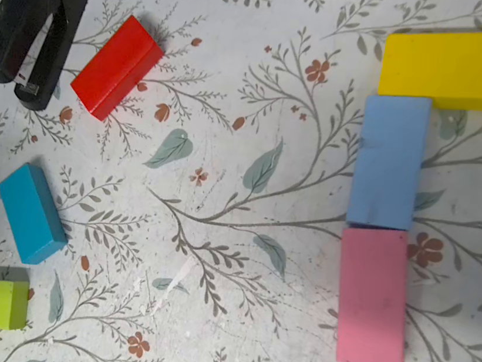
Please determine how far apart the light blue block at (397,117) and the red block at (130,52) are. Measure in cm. around 16.2 centimetres
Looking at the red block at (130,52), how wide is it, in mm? around 32 millimetres
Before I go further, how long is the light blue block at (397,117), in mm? around 61 millimetres
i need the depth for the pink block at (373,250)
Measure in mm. around 187 millimetres
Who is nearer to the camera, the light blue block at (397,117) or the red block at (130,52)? the light blue block
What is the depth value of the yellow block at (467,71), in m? around 0.183 metres
